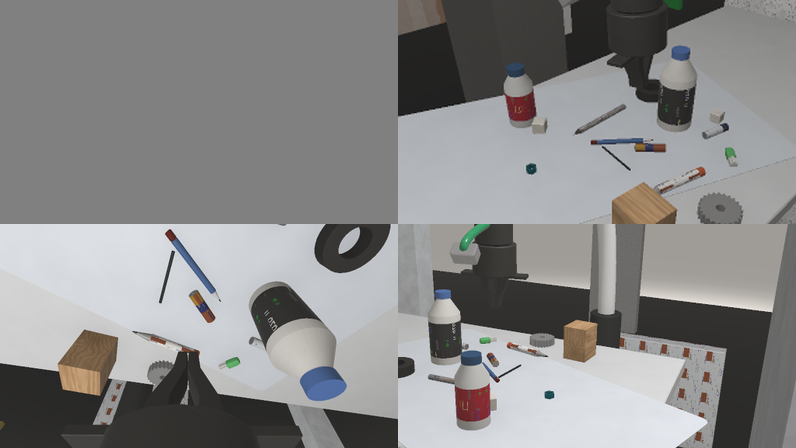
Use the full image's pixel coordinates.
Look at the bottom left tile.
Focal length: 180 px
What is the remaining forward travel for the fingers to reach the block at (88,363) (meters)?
0.068
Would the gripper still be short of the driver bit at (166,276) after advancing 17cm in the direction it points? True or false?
false
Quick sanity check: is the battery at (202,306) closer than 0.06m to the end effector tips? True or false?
false
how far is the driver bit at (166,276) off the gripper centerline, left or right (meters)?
0.033 left
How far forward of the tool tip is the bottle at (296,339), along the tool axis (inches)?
0.8
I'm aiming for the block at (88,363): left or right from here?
left
